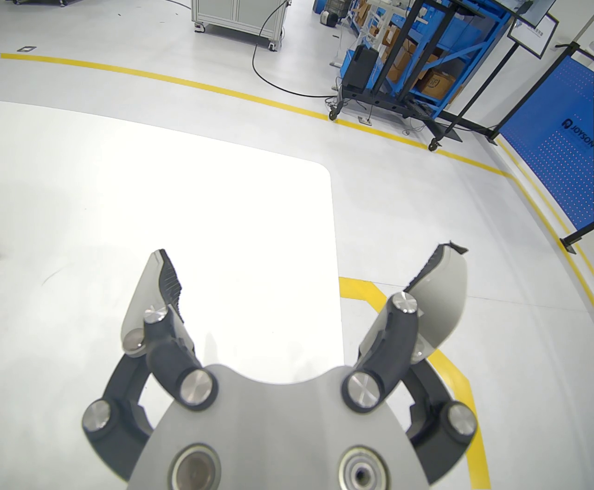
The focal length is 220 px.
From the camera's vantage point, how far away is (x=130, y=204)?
0.306 m

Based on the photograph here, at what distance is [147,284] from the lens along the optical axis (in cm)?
9.2

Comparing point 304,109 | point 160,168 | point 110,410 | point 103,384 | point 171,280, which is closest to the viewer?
point 110,410

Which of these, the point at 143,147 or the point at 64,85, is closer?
the point at 143,147

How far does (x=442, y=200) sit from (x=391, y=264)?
84.4 cm

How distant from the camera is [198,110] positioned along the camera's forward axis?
154.1cm

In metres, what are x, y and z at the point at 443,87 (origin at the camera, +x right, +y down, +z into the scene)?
(1.739, -1.625, 2.200)

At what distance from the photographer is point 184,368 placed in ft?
0.226

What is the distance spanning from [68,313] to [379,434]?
12.14 inches

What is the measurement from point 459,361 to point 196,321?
1.231m

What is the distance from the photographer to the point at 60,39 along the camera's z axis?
181.3cm

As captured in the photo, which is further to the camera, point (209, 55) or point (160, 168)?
point (209, 55)

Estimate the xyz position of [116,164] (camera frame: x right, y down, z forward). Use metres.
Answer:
(-0.257, -0.114, 0.335)

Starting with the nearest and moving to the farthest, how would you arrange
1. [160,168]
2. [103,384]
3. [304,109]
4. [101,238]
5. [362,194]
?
1. [103,384]
2. [101,238]
3. [160,168]
4. [362,194]
5. [304,109]

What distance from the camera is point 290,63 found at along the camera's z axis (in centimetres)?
235.0

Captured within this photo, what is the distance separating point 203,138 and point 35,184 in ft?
0.821

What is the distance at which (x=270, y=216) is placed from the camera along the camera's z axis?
347 mm

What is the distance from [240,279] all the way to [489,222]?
2064 millimetres

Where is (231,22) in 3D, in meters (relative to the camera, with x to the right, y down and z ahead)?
(-0.567, -2.427, 2.341)

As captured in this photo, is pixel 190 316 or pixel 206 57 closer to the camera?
pixel 190 316

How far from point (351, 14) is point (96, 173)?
239.08 inches

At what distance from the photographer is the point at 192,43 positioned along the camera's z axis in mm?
2159

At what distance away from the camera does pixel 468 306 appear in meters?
1.115
